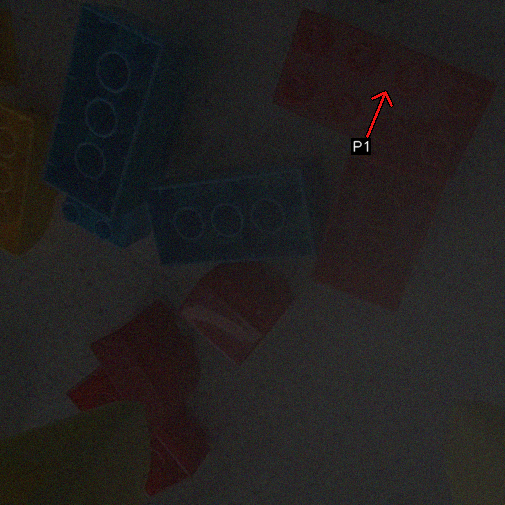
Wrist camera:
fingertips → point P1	10.9 centimeters
